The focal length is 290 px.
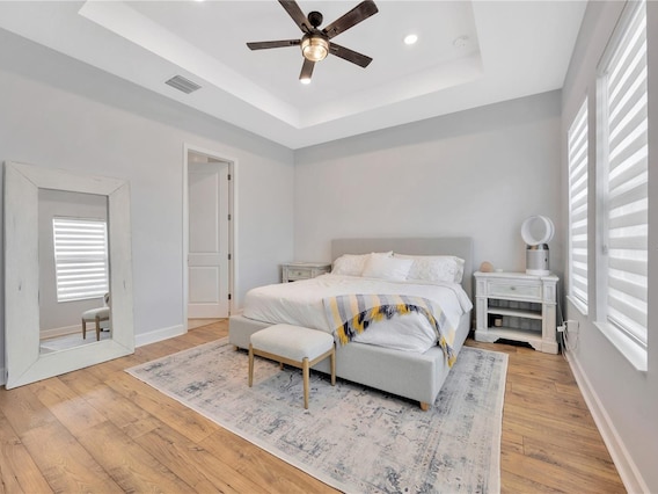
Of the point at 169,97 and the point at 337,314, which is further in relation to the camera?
the point at 169,97

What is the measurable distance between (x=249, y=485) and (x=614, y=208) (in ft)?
8.20

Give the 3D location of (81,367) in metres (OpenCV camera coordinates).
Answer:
(-2.31, 1.12, 2.71)

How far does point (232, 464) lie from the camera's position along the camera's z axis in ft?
5.10

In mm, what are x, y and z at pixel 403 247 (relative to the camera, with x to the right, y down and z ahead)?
(1065, 7, 4185)

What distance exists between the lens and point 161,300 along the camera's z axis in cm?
347

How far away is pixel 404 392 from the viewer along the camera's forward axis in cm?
207

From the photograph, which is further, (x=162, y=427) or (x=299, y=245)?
(x=299, y=245)

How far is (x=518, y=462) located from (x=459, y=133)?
11.7 feet

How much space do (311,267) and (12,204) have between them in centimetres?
338

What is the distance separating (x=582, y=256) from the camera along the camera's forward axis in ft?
8.04

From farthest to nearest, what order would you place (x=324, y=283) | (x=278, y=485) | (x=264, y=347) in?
1. (x=324, y=283)
2. (x=264, y=347)
3. (x=278, y=485)

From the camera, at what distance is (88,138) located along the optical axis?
2864mm

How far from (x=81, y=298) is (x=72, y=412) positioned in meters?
1.19

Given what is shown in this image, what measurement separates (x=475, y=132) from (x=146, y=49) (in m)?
3.72

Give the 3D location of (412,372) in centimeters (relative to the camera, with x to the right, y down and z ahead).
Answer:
(58, 87, 203)

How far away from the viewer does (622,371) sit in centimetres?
149

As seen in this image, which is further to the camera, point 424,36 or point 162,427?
point 424,36

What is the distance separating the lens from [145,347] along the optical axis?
10.6 feet

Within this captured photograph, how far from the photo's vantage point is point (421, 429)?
1821mm

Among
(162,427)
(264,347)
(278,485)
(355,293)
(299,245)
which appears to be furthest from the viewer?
(299,245)

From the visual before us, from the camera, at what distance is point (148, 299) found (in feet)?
11.0

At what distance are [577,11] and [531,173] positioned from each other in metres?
1.65
